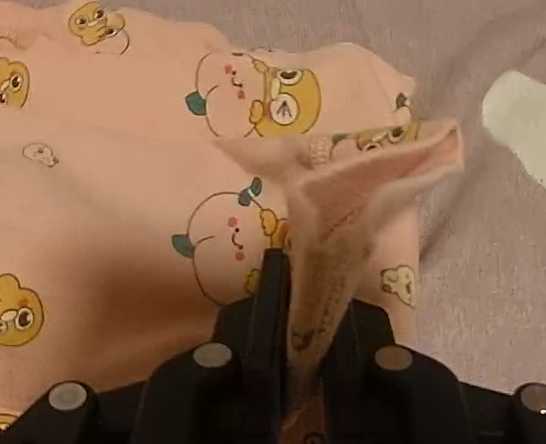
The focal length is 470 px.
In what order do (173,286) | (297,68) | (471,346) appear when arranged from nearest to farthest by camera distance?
(173,286), (471,346), (297,68)

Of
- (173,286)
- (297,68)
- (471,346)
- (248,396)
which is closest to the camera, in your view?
(248,396)

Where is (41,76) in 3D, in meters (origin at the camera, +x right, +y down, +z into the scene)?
(-0.088, -0.051, 0.156)

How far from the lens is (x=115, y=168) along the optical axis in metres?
0.132

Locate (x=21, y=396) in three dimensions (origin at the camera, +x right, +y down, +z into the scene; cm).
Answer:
(-6.6, 4.8, 10.7)

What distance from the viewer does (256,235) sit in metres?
0.121

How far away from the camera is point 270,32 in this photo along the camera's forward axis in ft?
0.606

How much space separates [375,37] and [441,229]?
3.63 inches

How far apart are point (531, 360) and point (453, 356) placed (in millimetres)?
30

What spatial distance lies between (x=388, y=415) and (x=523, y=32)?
226 mm

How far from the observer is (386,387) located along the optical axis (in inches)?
2.81

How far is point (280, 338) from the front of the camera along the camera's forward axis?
0.276 feet

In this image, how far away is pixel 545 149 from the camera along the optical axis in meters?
0.180

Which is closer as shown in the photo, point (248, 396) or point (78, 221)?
point (248, 396)

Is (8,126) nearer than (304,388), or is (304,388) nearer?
(304,388)

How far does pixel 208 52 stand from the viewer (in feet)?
0.558

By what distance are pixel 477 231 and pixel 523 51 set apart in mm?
117

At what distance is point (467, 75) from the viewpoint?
0.627 ft

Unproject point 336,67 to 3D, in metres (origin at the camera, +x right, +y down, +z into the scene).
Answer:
(0.022, -0.053, 0.156)

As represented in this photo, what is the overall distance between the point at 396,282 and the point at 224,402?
0.058 meters

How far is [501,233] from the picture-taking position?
158mm

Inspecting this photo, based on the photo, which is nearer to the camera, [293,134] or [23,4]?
[293,134]

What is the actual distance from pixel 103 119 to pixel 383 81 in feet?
0.325
